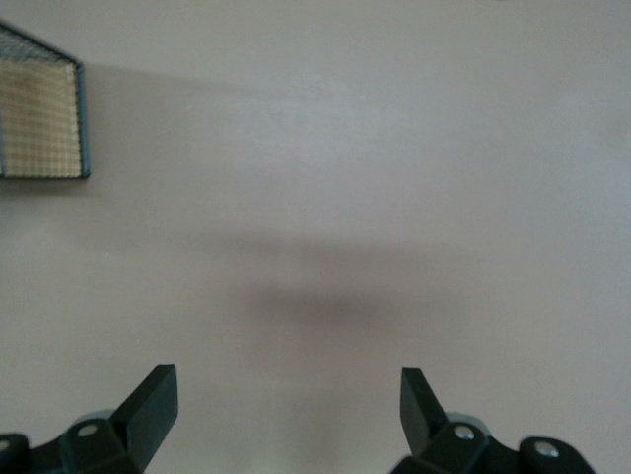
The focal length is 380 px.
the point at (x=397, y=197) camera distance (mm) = 541
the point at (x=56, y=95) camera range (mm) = 508
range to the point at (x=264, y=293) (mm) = 566
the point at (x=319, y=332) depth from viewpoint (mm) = 575
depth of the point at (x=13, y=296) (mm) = 569
